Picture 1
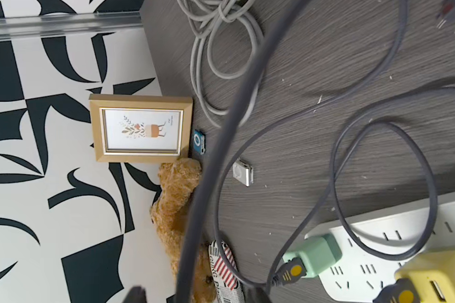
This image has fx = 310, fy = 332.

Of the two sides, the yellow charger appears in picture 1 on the right.
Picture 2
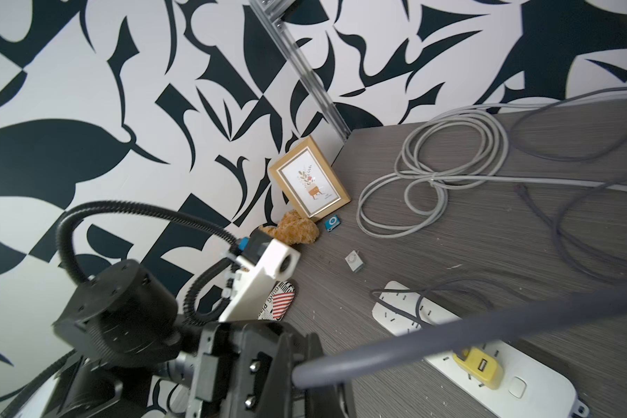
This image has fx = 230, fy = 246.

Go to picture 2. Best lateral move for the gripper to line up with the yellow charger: right.
